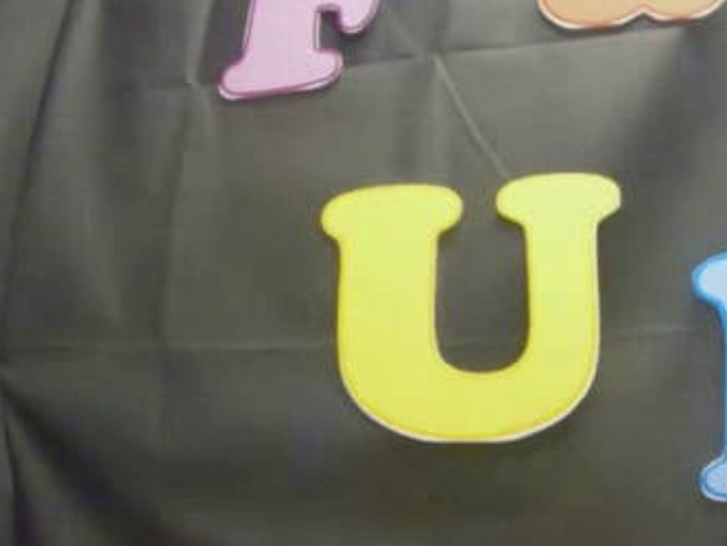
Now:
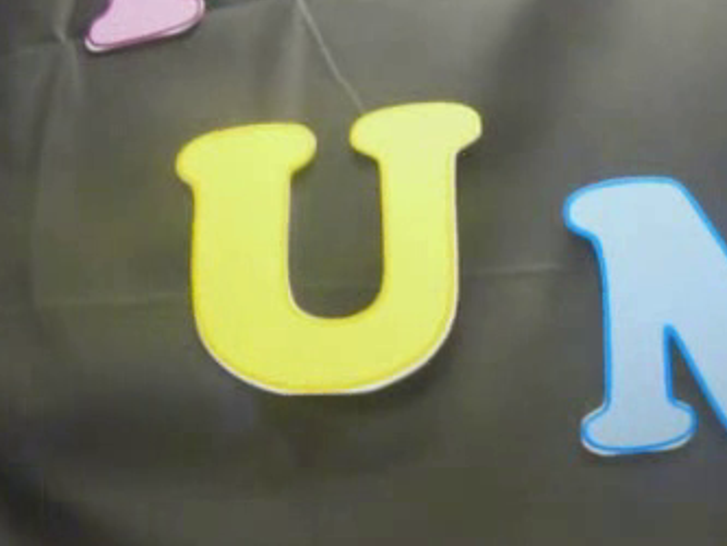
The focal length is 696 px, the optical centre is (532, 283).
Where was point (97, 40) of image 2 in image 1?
[231, 88]
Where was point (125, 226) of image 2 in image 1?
[262, 272]
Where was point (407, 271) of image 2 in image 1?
[550, 333]
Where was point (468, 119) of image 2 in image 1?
[608, 190]
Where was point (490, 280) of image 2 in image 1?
[623, 340]
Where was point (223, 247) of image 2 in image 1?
[370, 302]
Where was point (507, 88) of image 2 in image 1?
[641, 160]
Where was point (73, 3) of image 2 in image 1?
[203, 47]
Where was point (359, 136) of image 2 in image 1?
[504, 202]
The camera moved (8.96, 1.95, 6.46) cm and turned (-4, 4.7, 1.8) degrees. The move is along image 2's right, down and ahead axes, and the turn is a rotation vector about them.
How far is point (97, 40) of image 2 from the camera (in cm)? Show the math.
Match in image 1: (231, 88)
Lens distortion: too large to triangulate
Depth ≈ 79.7 cm
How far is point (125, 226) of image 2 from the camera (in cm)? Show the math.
Match in image 1: (262, 272)
Lens distortion: too large to triangulate
Depth ≈ 75.9 cm
